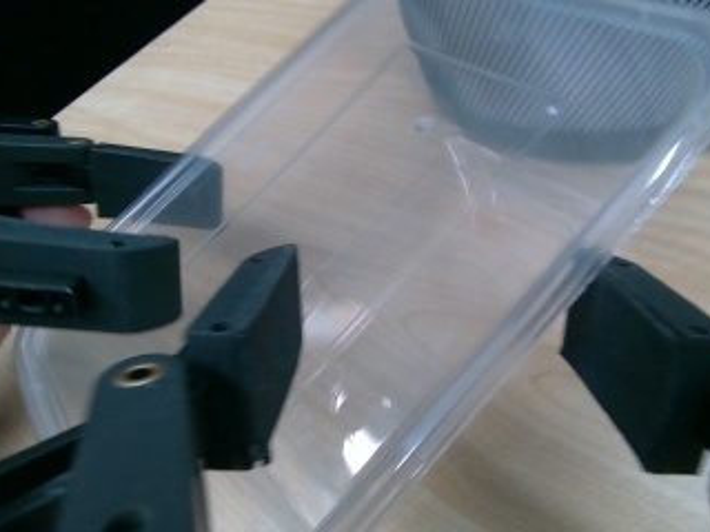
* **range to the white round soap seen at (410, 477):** no white round soap in this image
* **pixel of the container:** (424, 209)
* **Euclidean the point at (657, 236)–the point at (336, 451):** 134 millimetres
